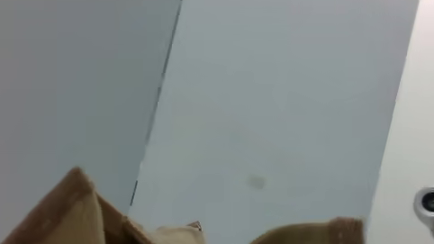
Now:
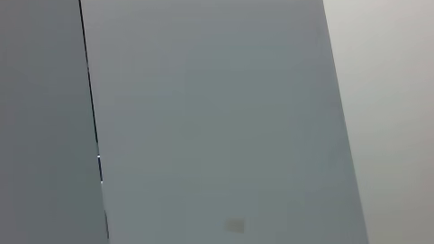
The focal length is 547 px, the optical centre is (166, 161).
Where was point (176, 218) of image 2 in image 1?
[205, 154]
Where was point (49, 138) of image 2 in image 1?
[128, 43]
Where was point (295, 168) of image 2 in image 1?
[325, 154]
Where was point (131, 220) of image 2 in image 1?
[168, 141]
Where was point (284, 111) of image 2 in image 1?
[337, 100]
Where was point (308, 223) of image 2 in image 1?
[315, 204]
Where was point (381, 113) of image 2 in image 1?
[421, 136]
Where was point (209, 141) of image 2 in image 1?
[260, 101]
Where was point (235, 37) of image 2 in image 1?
[322, 17]
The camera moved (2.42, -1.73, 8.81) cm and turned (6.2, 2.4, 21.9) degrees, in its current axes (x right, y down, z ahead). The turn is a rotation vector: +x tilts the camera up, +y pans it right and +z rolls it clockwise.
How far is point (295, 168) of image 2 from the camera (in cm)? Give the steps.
In image 1: (325, 154)
Lens distortion: small
Without the rotation = (325, 154) rotated by (-6.2, -2.4, -21.9) degrees = (298, 158)
Parallax in y = 158 − 168 = -10 px
Pixels from centre = 158 − 161 = -3 px
Depth = (focal length × move down − pixels from centre × move ahead) ÷ parallax = (547 × (-1.73) − (-3) × 8.81) ÷ (-10) = (-946.31 − (-26.43)) ÷ (-10) = -919.88 ÷ (-10) = 92.0 cm
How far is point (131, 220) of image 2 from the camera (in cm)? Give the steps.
In image 1: (168, 141)
Lens distortion: small
Without the rotation = (168, 141) rotated by (-6.2, -2.4, -21.9) degrees = (149, 204)
Parallax in x = 149 − 131 = 18 px
Pixels from centre = 149 − 166 = -17 px
Depth = (focal length × move right − pixels from centre × move ahead) ÷ parallax = (547 × 2.42 − (-17) × 8.81) ÷ 18 = (1323.74 − (-149.77)) ÷ 18 = 1473.51 ÷ 18 = 81.9 cm
